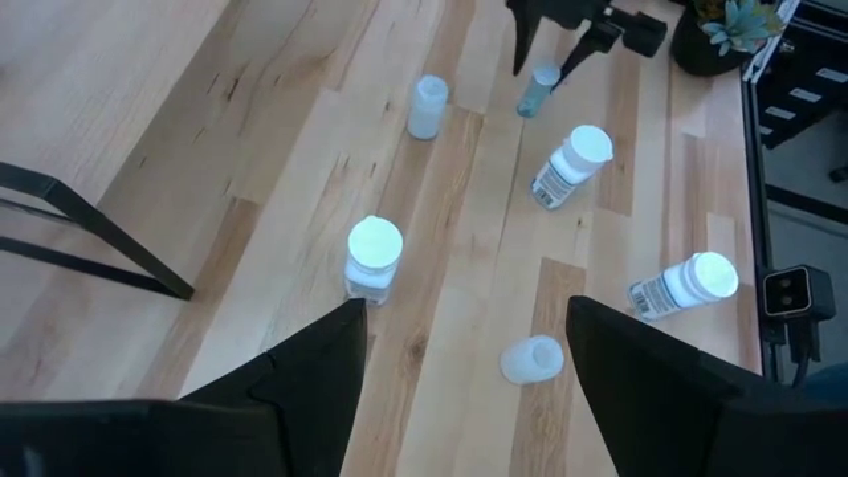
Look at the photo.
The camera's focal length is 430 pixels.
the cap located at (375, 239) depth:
30.5 cm.
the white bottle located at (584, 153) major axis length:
8.9 cm.
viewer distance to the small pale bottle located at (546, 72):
43.5 cm.
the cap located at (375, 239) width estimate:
3.8 cm.
